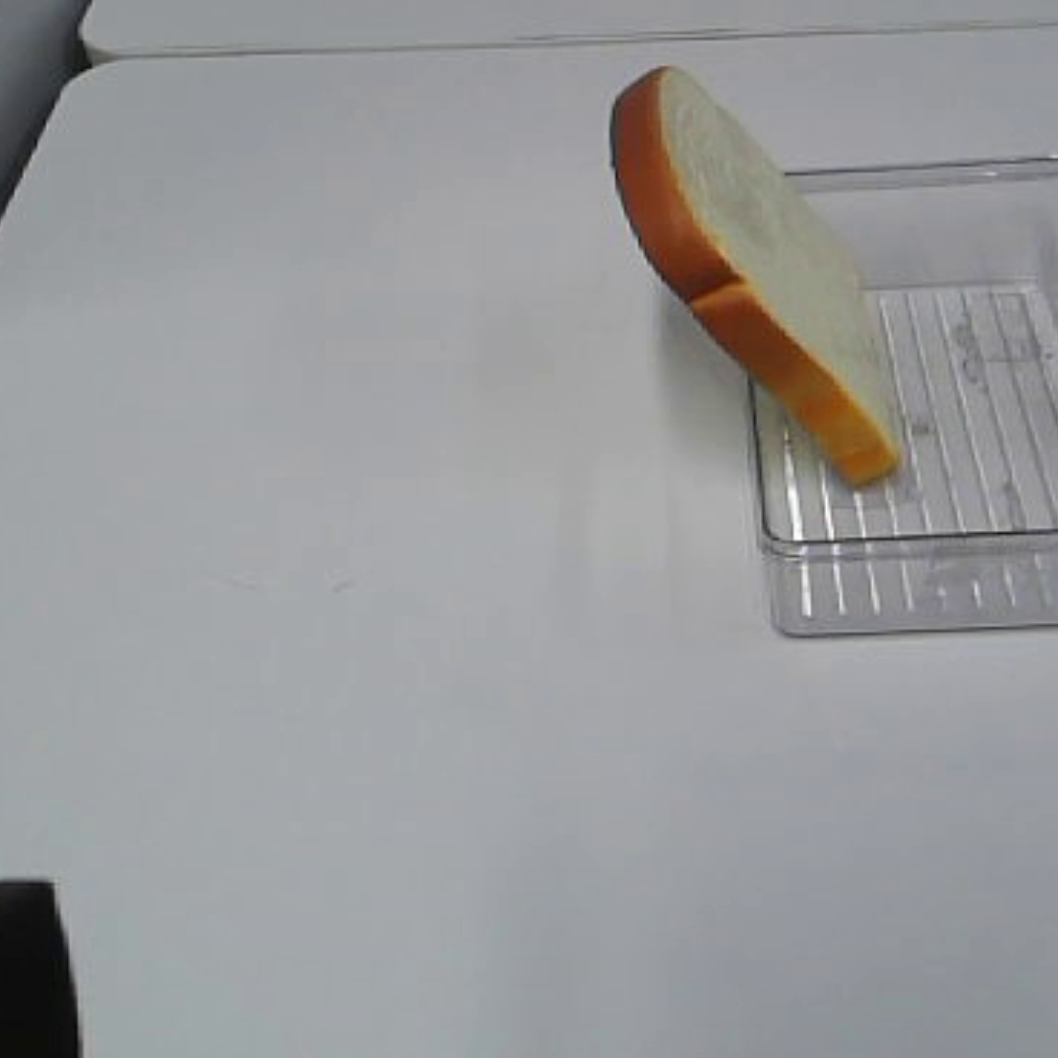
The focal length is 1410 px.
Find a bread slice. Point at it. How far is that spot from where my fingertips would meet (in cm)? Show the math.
Where the fingertips would meet: pixel (641, 971), depth ≈ 12.1 cm
Bread slice: pixel (720, 217), depth ≈ 43.5 cm
Forward = object depth − fingertip depth = 43.5 − 12.1 = 31.4 cm
Right of the fingertips ≈ 2.4 cm
Down from the fingertips ≈ -14.9 cm
Straight-line distance = √(forward² + right² + down²) = √(31.4² + 2.4² + (-14.9)²) = 34.8 cm
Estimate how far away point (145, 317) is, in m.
0.571
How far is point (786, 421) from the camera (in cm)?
51.6
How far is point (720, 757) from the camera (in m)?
0.426
